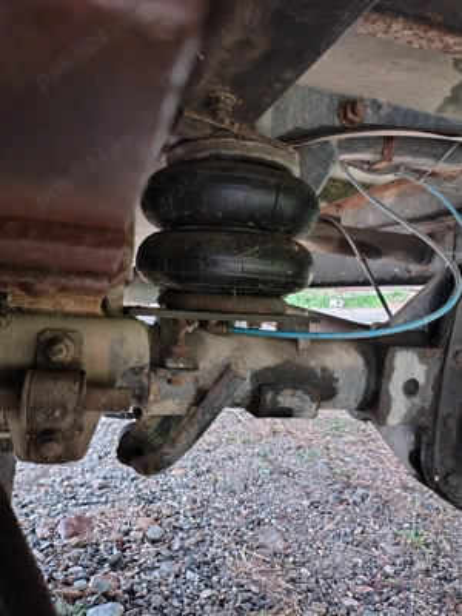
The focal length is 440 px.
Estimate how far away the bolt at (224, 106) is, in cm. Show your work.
Endpoints: (223, 91), (223, 124)
Real size ≈ 2.8 cm
Size in the image = 124 - 91 = 33 px
Distance = focal length × real size / size in the image = 440 × 2.8 / 33 = 37.3 cm
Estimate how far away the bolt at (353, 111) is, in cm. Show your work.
Endpoints: (337, 112), (366, 112)
Real size ≈ 3.3 cm
Size in the image = 366 - 337 = 29 px
Distance = focal length × real size / size in the image = 440 × 3.3 / 29 = 50.1 cm
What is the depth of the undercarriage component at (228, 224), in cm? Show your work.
Endpoints: (141, 208), (318, 208)
Real size ≈ 17.1 cm
Size in the image = 318 - 141 = 177 px
Distance = focal length × real size / size in the image = 440 × 17.1 / 177 = 42.5 cm
